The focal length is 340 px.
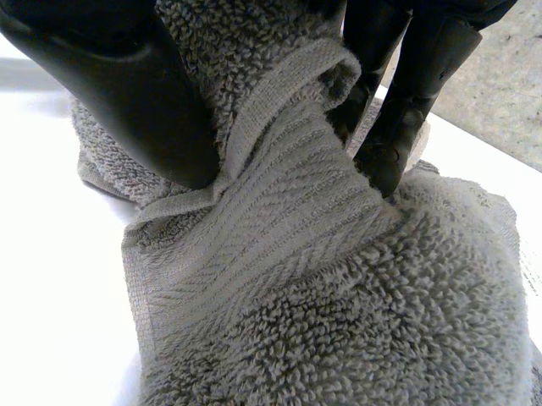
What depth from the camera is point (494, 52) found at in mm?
542

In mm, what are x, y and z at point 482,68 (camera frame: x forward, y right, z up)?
(558, 362, 224)

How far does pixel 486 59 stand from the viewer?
55.2 centimetres

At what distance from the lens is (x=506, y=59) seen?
0.54 meters

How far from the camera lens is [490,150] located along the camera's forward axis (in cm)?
55.3

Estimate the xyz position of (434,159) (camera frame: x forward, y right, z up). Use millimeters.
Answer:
(452, 227, 56)

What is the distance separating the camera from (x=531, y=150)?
0.54 m

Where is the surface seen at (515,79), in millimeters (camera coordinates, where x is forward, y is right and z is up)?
(533, 399, 195)

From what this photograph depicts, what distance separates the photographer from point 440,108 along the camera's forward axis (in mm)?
615

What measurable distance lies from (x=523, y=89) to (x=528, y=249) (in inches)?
12.60

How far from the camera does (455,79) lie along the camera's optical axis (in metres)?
0.59

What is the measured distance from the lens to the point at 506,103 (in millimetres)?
549

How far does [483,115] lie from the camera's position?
57.5 cm
